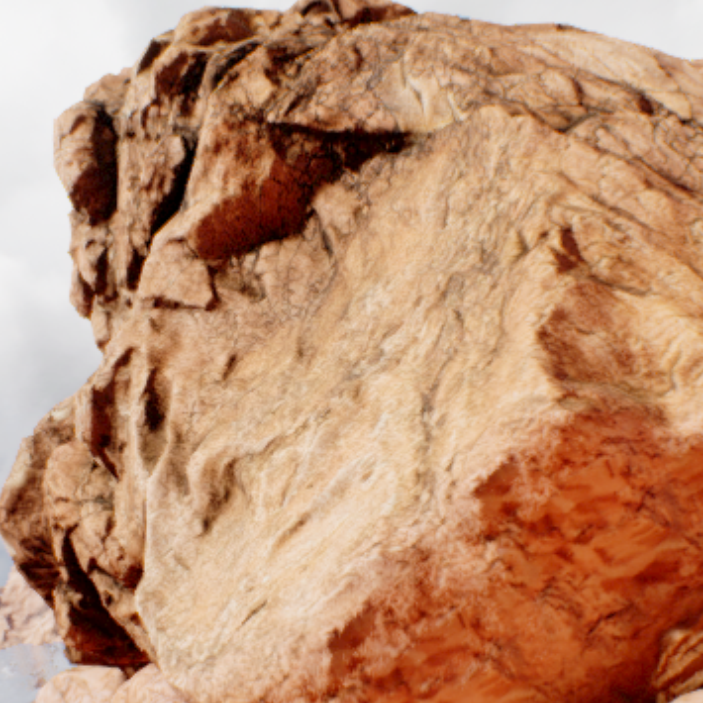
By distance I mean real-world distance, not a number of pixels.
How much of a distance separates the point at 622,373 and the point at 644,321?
119cm

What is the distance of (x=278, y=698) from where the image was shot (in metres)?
8.48

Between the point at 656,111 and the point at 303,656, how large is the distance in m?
16.7

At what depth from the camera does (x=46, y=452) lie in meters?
29.0

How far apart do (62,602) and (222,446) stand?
450 inches

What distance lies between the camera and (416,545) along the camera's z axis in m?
9.40

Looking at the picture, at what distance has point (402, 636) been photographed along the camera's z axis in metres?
9.05

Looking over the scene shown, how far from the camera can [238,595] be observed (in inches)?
387

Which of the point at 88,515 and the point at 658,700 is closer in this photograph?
the point at 658,700

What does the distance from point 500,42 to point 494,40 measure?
206mm

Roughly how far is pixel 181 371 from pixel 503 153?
8691 mm

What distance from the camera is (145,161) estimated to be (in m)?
19.0

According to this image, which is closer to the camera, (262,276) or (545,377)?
(545,377)

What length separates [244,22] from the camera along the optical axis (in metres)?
23.0

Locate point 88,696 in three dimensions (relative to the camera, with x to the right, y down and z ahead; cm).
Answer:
(-1815, 2374, 3876)

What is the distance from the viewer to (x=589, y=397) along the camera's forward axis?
980cm

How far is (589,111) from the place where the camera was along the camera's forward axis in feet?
58.5

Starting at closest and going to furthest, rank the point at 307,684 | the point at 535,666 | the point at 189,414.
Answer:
the point at 307,684, the point at 535,666, the point at 189,414

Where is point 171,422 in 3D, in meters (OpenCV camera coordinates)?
(-4.17, 1.65, 14.03)

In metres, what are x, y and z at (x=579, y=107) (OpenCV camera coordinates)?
(5.47, -5.87, 17.91)

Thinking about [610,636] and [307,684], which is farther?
[610,636]

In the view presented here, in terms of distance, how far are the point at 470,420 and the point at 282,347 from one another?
20.4 ft

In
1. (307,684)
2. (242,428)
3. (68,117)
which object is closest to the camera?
(307,684)
